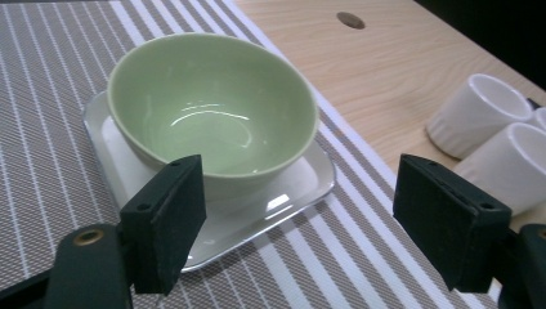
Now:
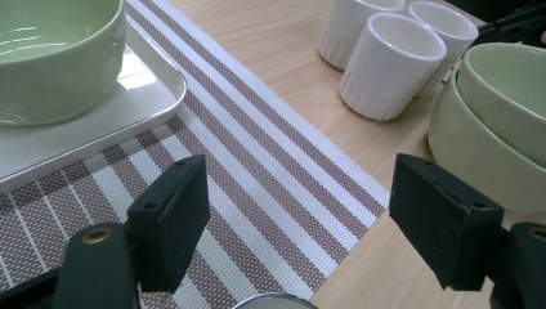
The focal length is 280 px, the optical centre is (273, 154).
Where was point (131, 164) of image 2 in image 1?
[289, 243]
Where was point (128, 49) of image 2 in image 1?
hidden
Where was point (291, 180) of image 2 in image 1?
[424, 278]
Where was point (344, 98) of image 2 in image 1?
hidden
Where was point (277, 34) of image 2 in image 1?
[387, 107]
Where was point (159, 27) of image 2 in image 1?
hidden
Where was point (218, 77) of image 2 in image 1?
[345, 153]
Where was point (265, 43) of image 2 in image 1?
[379, 117]
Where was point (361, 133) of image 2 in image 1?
hidden
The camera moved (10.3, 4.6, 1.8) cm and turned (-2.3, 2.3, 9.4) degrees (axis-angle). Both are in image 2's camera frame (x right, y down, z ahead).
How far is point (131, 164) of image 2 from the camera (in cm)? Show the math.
In image 1: (289, 243)
Lens distortion: small
Without the rotation = (289, 243) rotated by (2.3, -2.3, -9.4) degrees = (291, 228)
Disparity in x = 291 - 131 = 160 px
Pixels from centre = 291 - 273 = 18 px
Depth = (focal length · move right - pixels from centre · move ahead) / disparity = (280 · 10.3 - 18 · 1.8) / 160 = (2884 - 32.4) / 160 = 2851.6 / 160 = 17.8 cm
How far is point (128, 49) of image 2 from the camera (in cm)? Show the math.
In image 1: hidden, so can't triangulate
Depth ≈ 23.9 cm
